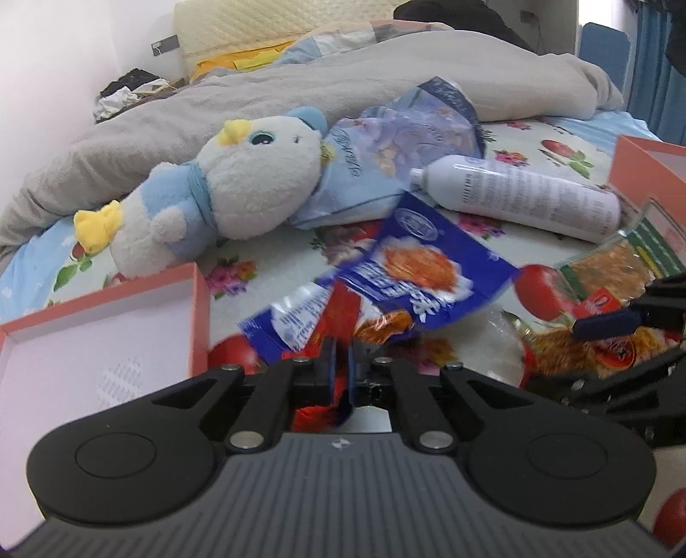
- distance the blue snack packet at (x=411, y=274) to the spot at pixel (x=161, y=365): 0.208 m.
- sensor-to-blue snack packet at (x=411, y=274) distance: 0.243 m.
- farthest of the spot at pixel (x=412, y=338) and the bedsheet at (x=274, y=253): The bedsheet at (x=274, y=253).
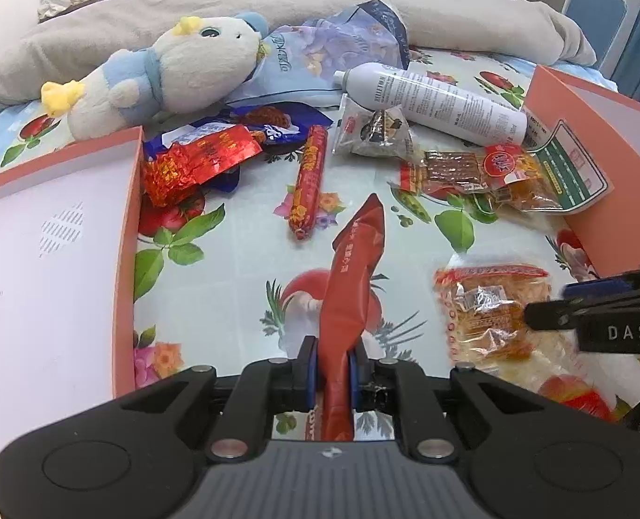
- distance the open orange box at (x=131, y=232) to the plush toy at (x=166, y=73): 0.173 m.
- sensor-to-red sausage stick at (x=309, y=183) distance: 0.277 m.
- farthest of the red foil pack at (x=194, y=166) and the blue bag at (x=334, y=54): The blue bag.
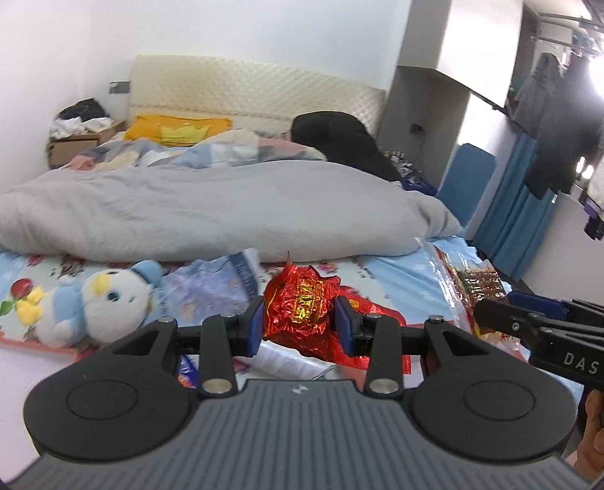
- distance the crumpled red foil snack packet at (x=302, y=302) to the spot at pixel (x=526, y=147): 2.559 m.
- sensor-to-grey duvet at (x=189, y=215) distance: 0.646 m.
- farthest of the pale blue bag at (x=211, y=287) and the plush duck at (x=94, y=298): The pale blue bag.
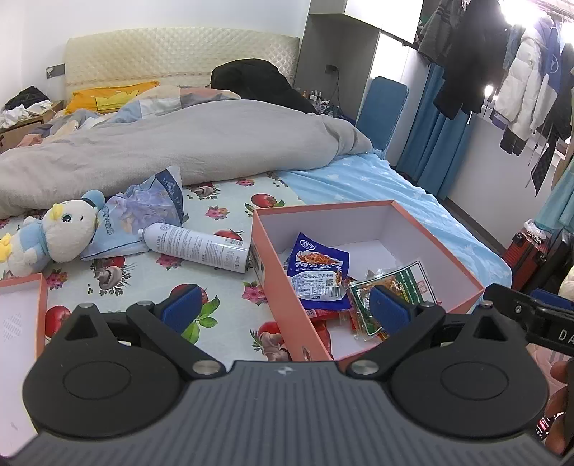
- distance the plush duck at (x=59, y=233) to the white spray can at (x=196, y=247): 0.271 m.
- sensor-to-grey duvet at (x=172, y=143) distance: 0.723 m.
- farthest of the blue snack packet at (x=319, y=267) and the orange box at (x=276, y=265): The blue snack packet.
